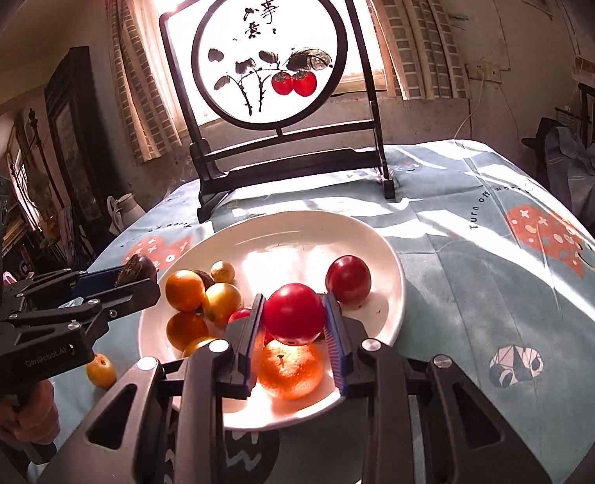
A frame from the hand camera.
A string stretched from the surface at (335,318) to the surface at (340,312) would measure 6 mm.
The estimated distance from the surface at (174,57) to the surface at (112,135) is 1279 mm.
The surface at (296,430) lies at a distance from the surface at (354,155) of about 405 mm.
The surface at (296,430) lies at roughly 126 mm from the camera.
